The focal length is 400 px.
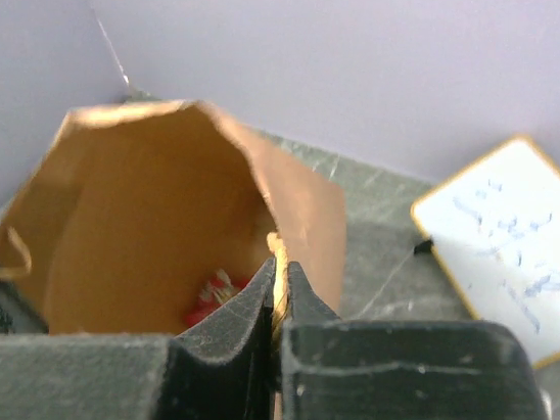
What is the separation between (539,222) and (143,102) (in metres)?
0.85

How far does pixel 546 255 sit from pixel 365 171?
13.58 inches

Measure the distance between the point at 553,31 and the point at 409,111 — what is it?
23.1 centimetres

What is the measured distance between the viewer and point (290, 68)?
2.379ft

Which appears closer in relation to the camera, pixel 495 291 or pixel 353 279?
pixel 495 291

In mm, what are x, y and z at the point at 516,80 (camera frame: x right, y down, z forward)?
(330, -181, 545)

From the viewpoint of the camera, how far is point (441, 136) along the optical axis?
67.2 cm

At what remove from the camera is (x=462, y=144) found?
26.14 inches

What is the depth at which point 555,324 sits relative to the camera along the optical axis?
492mm

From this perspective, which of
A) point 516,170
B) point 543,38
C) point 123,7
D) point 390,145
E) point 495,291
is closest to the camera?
point 543,38

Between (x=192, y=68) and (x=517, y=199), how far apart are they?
662 mm

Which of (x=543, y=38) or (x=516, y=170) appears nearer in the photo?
(x=543, y=38)

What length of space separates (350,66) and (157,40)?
16.59 inches

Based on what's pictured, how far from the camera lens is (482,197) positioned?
1.985 ft

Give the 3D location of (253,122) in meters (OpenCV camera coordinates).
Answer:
(-0.056, -0.190, 0.878)

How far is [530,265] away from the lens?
20.98 inches

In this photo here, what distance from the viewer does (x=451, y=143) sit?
2.207ft

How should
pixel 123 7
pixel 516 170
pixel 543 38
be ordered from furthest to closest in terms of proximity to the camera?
pixel 123 7 → pixel 516 170 → pixel 543 38

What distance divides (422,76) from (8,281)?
584mm

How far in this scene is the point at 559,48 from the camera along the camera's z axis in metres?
0.49

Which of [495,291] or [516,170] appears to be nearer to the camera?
[495,291]

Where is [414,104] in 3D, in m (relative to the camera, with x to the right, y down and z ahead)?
(0.222, -0.173, 0.655)

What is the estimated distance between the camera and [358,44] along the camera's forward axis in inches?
24.64
